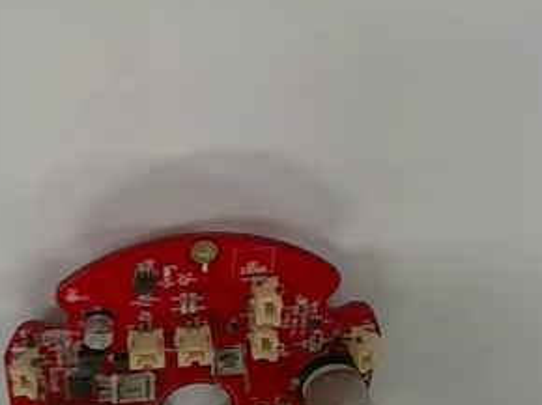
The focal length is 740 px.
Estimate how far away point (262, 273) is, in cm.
16.8
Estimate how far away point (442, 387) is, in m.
0.20
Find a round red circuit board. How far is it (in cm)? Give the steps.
Position in the image: (191, 389)
Edge pixels: (10, 391), (373, 342)
Apparent size = sqrt((373 - 10)^2 + (391 - 342)^2) = 366 px
Real size ≈ 8.8 cm
Depth = focal length * real size / apparent size = 740 * 8.8 / 366 = 17.8 cm
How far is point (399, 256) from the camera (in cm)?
18.8
